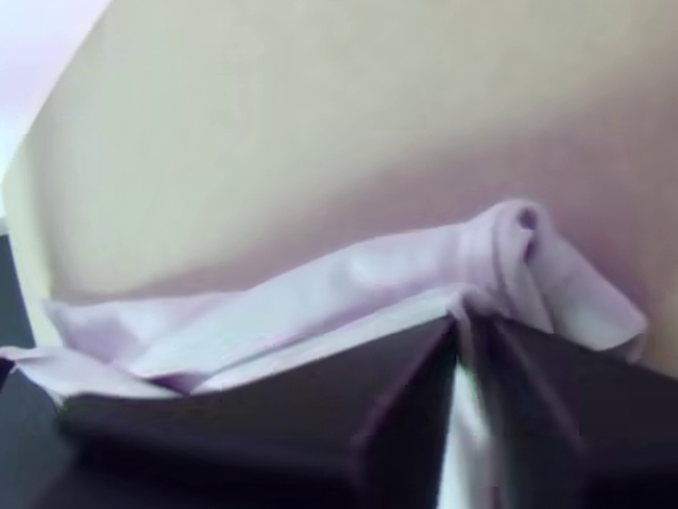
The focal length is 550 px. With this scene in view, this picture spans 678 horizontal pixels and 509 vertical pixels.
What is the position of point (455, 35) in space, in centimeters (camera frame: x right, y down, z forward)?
(2.9, -5.7, 13.3)

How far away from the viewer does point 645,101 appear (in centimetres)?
10.2

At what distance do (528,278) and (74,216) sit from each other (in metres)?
0.410

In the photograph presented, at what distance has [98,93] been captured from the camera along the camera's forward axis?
1.077 ft

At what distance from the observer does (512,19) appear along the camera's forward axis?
120mm

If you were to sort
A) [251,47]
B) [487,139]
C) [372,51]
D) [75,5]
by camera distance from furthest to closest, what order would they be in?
1. [75,5]
2. [251,47]
3. [372,51]
4. [487,139]

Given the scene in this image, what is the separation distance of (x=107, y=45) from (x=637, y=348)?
326mm

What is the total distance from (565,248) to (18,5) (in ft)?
1.169

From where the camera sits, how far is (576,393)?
5.5 centimetres

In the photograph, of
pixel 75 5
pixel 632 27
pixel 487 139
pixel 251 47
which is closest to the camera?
pixel 632 27

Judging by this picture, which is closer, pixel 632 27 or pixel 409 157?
pixel 632 27

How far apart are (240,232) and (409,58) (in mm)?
113

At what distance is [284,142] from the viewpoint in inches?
7.60

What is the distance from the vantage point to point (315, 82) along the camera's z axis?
17.5 centimetres

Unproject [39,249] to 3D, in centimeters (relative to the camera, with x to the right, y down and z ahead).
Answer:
(-35.8, 0.6, 57.8)

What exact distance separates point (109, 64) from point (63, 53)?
0.317 feet

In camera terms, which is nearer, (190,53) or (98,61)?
(190,53)

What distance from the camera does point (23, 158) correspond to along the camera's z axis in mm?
565

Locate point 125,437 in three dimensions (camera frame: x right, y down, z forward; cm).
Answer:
(-2.0, 1.7, 4.5)

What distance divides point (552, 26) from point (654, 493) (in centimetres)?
10.9

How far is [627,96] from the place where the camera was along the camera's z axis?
104 mm

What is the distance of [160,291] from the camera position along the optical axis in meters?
0.309
